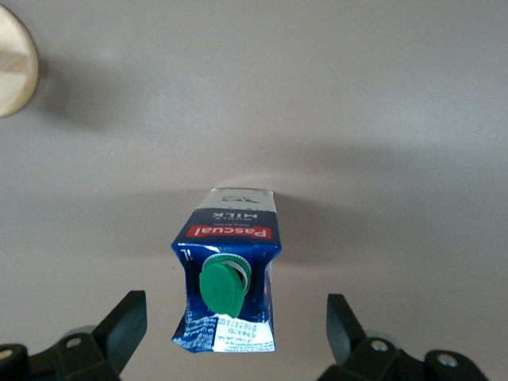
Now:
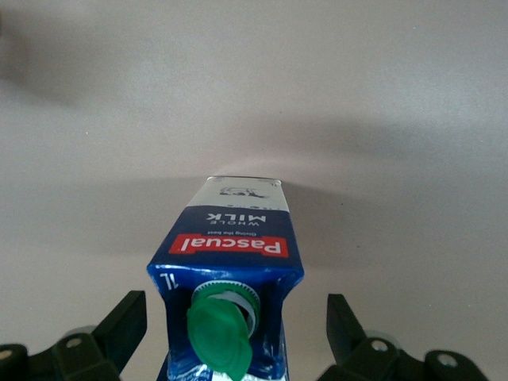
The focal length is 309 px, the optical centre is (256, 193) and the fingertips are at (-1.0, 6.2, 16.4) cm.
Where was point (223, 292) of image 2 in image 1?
[224, 261]
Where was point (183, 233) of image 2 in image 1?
[195, 225]
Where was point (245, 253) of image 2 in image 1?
[240, 236]
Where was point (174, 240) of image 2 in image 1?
[189, 228]
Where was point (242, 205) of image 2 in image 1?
[239, 207]
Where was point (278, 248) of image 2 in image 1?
[264, 233]
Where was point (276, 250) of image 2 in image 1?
[263, 234]
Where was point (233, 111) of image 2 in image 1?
[233, 135]
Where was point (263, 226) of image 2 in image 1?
[255, 220]
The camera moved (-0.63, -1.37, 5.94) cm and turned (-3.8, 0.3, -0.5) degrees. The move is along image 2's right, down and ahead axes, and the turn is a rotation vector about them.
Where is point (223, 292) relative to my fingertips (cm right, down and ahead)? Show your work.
In image 1: (224, 261)
Lens distortion: small
With the camera's turn undone = (224, 261) rotated by (3.8, -0.3, 0.5) degrees = (222, 240)
Disparity in y = 240 - 292 = -52 px
Pixels from centre = 240 - 193 = 47 px
Depth = (focal length * move down - pixels from centre * move ahead) / disparity = (309 * (-1.37) - 47 * 5.94) / (-52) = (-423.33 - 279.18) / (-52) = -702.51 / (-52) = 13.5 cm
Right of the camera = (x - centre x) * depth / focal length = (223 - 256) * 13.5 / 309 = -1.4 cm
Down from the camera = (y - centre y) * depth / focal length = (292 - 193) * 13.5 / 309 = 4.3 cm
Offset = (right, down, depth) - fingertips = (-1.4, 4.3, 13.5) - (-1.0, 6.2, 16.4) = (-0.4, -1.9, -2.9) cm
Between the fingers? no
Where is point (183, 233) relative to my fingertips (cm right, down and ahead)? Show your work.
In image 1: (195, 225)
Lens distortion: small
With the camera's turn undone = (195, 225) rotated by (3.8, -0.3, 0.5) degrees = (193, 204)
Disparity in y = 204 - 233 = -29 px
Pixels from centre = 204 - 193 = 11 px
Depth = (focal length * move down - pixels from centre * move ahead) / disparity = (309 * (-1.37) - 11 * 5.94) / (-29) = (-423.33 - 65.34) / (-29) = -488.67 / (-29) = 16.9 cm
Right of the camera = (x - centre x) * depth / focal length = (183 - 256) * 16.9 / 309 = -4.0 cm
Down from the camera = (y - centre y) * depth / focal length = (233 - 193) * 16.9 / 309 = 2.2 cm
Offset = (right, down, depth) - fingertips = (-4.0, 2.2, 16.9) - (-1.0, 6.2, 16.4) = (-3.0, -4.0, 0.5) cm
Between the fingers? no
